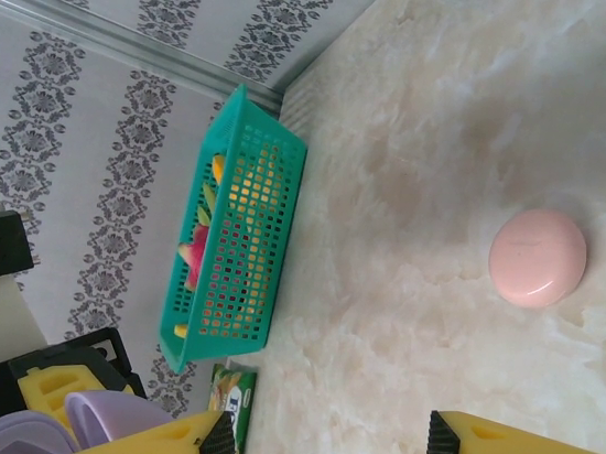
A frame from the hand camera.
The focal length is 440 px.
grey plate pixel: not in this picture
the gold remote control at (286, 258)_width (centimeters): no gold remote control in this image
